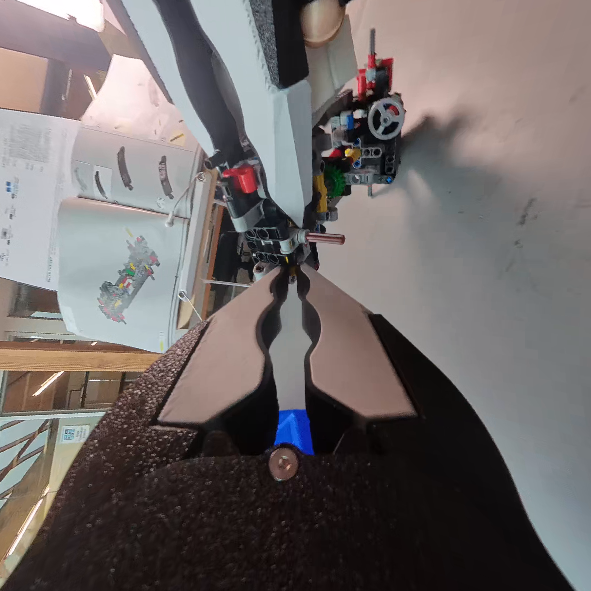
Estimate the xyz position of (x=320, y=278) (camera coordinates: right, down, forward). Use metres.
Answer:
(0.012, -0.008, 0.120)

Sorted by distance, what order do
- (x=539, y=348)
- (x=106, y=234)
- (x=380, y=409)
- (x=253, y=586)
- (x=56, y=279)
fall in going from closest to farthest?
(x=253, y=586), (x=380, y=409), (x=539, y=348), (x=106, y=234), (x=56, y=279)

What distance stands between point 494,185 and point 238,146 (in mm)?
169

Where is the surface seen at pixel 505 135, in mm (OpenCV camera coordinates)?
(141, -107, 174)

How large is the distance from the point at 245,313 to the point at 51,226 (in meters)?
0.541

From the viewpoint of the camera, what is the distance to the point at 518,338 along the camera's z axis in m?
0.152

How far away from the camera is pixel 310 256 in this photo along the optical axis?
16.2 centimetres

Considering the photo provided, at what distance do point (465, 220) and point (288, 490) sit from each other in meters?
0.210

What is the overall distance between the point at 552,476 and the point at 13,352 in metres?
2.910

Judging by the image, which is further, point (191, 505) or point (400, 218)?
point (400, 218)

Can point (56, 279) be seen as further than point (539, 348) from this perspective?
Yes

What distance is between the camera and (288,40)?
0.075 metres

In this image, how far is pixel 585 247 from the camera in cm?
13.2

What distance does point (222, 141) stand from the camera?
12.3cm

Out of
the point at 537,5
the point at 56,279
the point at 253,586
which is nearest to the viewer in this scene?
the point at 253,586

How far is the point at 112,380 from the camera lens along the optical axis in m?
4.318

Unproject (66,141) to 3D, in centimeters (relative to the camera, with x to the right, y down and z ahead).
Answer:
(-37.3, -25.2, 43.5)

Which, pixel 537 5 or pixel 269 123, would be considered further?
pixel 537 5

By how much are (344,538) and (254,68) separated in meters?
0.117

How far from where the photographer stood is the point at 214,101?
0.118 metres

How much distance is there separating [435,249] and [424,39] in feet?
0.696

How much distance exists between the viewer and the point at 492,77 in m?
0.186

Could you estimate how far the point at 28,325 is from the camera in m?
3.068
